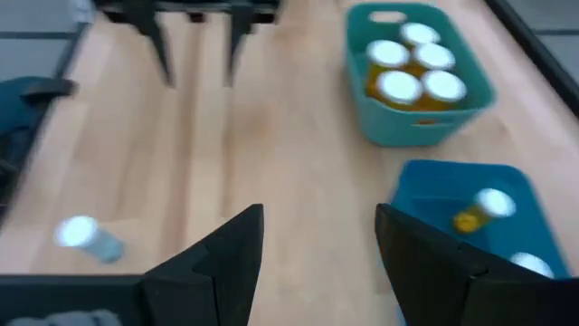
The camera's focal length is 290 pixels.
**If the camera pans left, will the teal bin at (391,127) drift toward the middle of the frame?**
No.

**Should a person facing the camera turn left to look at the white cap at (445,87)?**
Yes.

